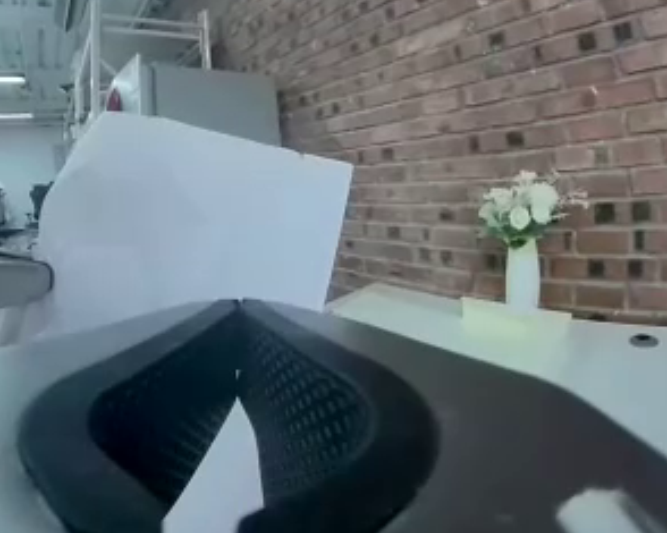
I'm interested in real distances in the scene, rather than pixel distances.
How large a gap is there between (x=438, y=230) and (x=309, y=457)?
940mm

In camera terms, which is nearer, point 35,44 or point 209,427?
point 209,427

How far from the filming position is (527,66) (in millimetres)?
675

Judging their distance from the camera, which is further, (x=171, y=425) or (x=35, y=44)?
(x=35, y=44)

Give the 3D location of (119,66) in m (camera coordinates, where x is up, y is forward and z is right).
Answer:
(1.033, 1.393, -1.155)

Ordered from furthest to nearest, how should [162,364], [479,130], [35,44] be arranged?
[35,44] > [479,130] > [162,364]

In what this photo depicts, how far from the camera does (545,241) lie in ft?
2.588

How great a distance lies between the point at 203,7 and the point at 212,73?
104.1cm

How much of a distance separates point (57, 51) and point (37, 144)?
71.17 inches

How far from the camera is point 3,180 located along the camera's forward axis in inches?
136.39

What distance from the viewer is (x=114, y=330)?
0.261 feet

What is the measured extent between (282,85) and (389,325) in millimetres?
971

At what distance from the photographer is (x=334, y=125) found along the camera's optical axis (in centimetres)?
110.8

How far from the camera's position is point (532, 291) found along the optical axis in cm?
76.5

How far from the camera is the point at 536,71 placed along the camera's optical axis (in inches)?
26.28

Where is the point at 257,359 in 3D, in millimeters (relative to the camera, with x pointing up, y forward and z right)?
(-28, 106, -22)

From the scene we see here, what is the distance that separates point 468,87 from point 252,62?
99.1cm

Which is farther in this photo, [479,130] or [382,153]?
[382,153]

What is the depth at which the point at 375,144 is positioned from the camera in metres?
1.023

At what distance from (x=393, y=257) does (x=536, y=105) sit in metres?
0.580

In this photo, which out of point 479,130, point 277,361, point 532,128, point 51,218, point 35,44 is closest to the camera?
point 277,361

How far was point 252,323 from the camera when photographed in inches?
4.14

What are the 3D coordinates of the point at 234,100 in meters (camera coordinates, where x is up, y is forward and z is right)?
(0.556, 1.042, -0.327)
